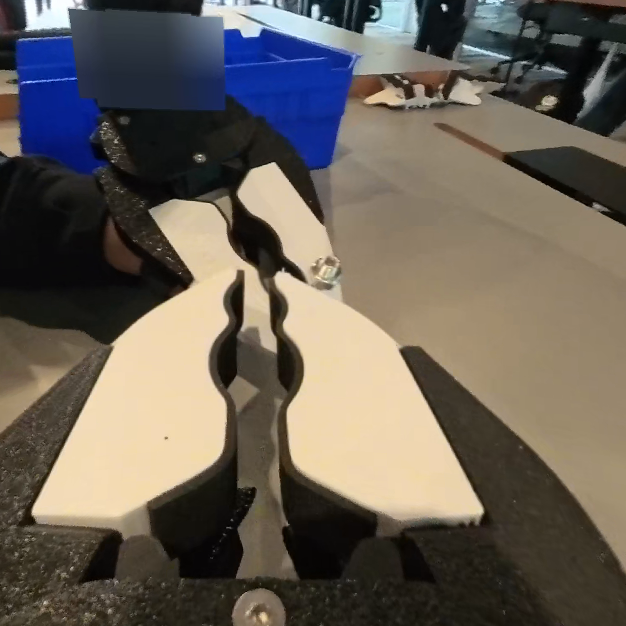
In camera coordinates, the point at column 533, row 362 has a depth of 26.2 cm.
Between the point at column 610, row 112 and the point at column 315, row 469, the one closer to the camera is the point at column 315, row 469.
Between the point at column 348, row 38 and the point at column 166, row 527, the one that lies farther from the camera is the point at column 348, row 38.
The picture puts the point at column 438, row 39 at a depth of 330.6 cm.
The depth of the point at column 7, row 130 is 51.1 cm.
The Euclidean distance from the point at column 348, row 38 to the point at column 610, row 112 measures 147.6 cm.
